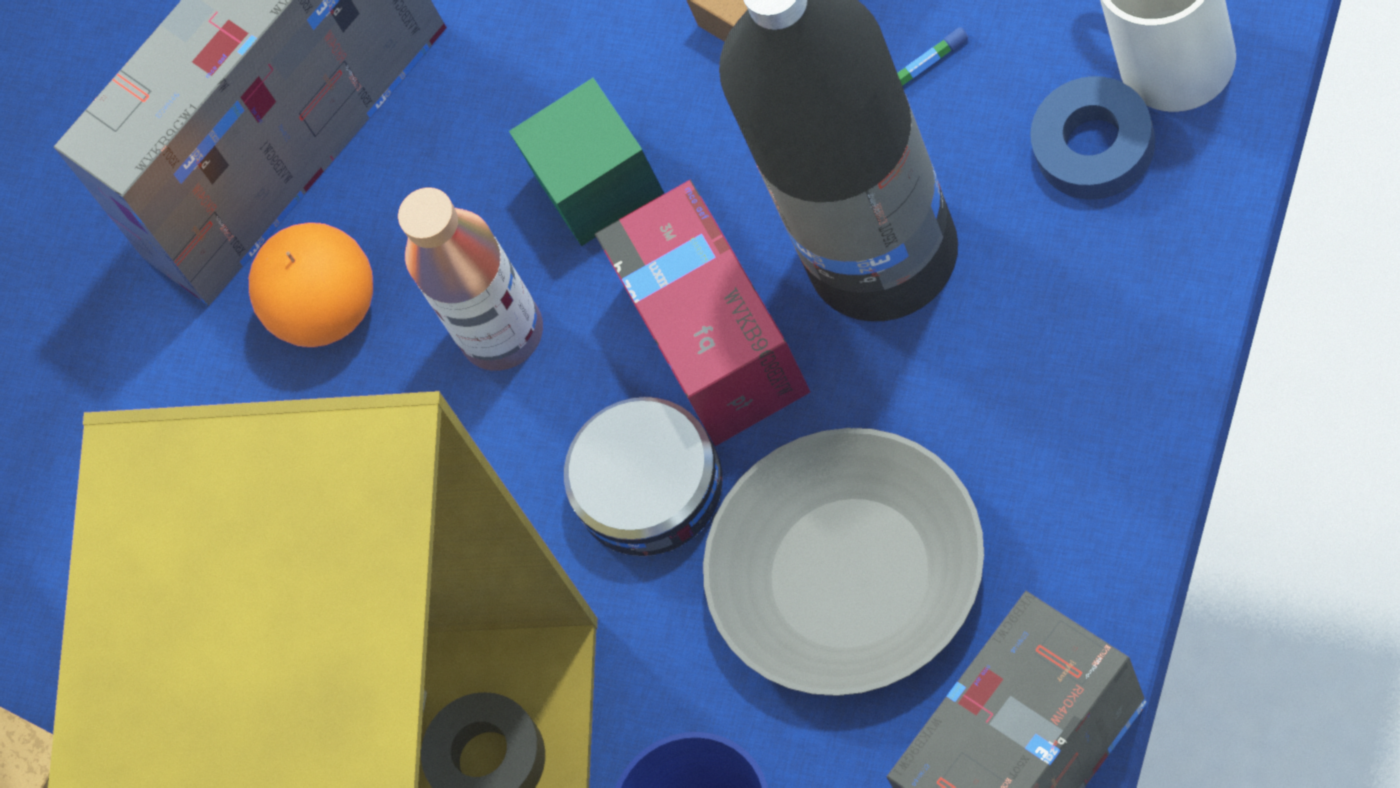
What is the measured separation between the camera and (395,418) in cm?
198.3

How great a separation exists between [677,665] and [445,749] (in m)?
0.135

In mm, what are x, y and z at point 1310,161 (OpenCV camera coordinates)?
(491, -187, 3282)

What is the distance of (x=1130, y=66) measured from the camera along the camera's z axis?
7.496 ft

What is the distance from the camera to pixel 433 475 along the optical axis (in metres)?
1.967

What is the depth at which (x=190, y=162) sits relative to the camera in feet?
7.564

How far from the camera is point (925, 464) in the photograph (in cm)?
224.0

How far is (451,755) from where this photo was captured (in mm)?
2231

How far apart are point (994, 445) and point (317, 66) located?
45.1 centimetres

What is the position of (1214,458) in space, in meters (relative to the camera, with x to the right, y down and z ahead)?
(0.281, 0.035, 2.234)

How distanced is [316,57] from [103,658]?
504 mm

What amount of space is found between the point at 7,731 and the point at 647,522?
1.243 ft

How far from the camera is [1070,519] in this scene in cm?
223.1

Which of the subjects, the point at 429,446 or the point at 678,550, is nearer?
the point at 429,446

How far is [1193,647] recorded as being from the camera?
314.1cm

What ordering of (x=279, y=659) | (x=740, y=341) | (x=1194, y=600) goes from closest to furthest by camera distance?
(x=279, y=659) < (x=740, y=341) < (x=1194, y=600)

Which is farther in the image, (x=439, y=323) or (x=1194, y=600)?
(x=1194, y=600)
